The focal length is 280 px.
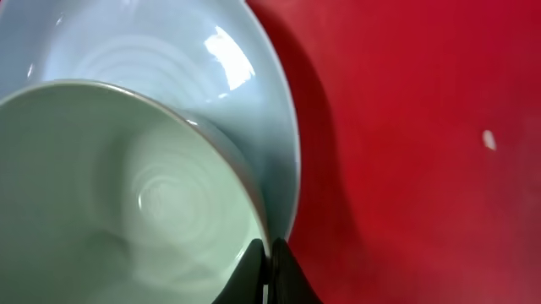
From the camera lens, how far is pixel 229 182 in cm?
13.0

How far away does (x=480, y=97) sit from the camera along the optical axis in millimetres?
97

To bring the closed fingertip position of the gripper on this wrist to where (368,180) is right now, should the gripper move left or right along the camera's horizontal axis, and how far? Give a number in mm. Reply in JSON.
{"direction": "right", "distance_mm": 43}

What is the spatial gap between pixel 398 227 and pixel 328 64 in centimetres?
7.4

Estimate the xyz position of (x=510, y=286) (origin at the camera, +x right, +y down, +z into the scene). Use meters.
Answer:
(0.094, 0.052, 0.105)

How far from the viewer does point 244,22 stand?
0.115 meters

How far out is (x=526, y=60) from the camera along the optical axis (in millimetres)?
91

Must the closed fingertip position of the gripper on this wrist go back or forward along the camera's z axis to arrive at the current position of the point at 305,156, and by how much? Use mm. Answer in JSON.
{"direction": "forward", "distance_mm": 27}

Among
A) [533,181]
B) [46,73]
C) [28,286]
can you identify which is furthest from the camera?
[46,73]

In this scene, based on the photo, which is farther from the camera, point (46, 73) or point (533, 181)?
point (46, 73)

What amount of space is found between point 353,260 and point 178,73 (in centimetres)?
12.0

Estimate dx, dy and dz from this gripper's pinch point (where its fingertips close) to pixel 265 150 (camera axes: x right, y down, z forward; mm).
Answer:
(-1, -35, 30)

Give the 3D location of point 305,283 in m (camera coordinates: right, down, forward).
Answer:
(0.009, 0.031, 0.063)

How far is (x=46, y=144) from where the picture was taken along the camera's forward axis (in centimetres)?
11.7

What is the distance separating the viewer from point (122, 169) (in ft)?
0.463

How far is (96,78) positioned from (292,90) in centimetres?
10.9

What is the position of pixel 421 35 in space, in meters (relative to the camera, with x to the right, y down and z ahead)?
(0.056, -0.042, 0.100)

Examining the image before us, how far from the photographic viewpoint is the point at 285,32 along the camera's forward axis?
4.54 inches

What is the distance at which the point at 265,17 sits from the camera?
0.383ft

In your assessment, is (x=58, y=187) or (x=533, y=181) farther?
(x=58, y=187)

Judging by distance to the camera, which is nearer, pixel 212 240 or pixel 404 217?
pixel 404 217

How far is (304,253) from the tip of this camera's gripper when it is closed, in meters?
0.042

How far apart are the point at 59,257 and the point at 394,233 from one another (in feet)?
0.508

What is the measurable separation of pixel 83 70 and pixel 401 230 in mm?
180

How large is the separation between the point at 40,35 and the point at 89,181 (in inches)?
3.61

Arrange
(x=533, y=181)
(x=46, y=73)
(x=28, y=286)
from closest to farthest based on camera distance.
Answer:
(x=533, y=181)
(x=28, y=286)
(x=46, y=73)

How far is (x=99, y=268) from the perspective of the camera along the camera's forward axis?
13.9cm
